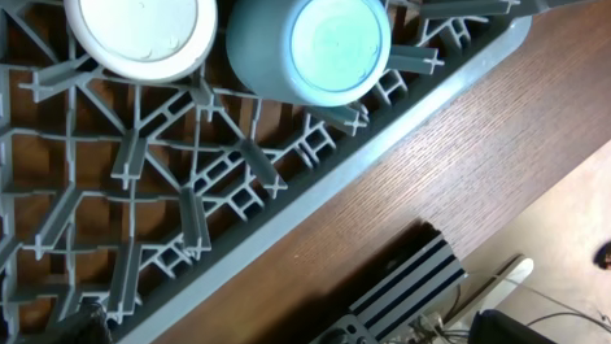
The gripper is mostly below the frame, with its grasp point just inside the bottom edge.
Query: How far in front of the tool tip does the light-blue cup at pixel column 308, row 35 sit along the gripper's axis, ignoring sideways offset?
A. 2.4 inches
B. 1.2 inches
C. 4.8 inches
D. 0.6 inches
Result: C. 4.8 inches
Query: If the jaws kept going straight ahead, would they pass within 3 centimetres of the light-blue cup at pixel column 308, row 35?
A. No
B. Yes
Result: A. No
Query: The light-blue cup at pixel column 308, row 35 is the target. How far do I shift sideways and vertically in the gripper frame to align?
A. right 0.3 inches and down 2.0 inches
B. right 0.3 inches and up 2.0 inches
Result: B. right 0.3 inches and up 2.0 inches
